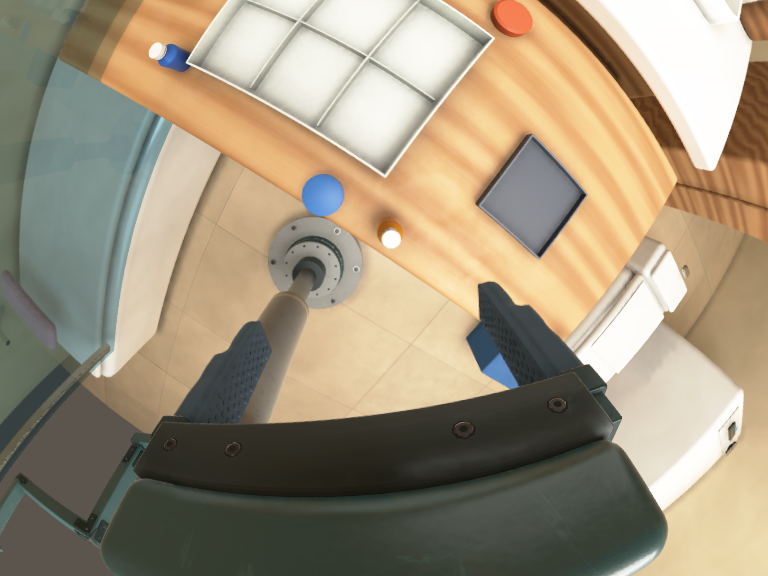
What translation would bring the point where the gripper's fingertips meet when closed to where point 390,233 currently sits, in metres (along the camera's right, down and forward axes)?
(0.014, -0.074, 0.169)

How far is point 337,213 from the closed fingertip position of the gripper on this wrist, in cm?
24.8

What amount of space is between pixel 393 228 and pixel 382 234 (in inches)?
0.56

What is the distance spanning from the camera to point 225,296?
125.5 centimetres

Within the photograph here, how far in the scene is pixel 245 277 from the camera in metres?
1.223

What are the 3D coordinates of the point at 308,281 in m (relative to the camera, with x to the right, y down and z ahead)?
(-0.240, -0.021, 0.957)

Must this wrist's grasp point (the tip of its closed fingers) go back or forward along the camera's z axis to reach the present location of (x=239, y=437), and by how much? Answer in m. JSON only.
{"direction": "back", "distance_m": 0.091}

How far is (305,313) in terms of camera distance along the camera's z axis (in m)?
0.775

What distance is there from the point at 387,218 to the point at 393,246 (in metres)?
0.050

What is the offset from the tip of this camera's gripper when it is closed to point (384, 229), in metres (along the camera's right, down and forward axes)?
(0.008, -0.081, 0.186)

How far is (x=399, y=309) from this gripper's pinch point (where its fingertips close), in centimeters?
115.3

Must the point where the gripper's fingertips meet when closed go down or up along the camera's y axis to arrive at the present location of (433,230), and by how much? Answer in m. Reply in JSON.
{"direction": "up", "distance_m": 0.089}

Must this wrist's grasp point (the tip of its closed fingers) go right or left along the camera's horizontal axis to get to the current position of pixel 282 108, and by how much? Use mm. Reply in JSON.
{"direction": "left", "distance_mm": 114}

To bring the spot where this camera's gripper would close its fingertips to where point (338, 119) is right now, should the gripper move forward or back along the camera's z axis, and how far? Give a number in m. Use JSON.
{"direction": "forward", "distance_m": 0.170}

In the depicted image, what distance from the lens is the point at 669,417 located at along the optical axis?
2.752ft

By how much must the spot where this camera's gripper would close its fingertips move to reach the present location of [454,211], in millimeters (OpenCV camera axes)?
(96, -112, 220)

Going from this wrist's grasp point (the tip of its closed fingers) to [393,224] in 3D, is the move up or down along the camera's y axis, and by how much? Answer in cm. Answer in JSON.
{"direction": "up", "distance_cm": 8.7}

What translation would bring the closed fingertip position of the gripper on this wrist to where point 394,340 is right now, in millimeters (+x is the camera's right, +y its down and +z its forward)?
(55, 219, 1209)

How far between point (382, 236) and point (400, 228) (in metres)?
0.032

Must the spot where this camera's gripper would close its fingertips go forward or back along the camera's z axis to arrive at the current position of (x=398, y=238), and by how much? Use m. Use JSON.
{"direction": "forward", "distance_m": 0.171}
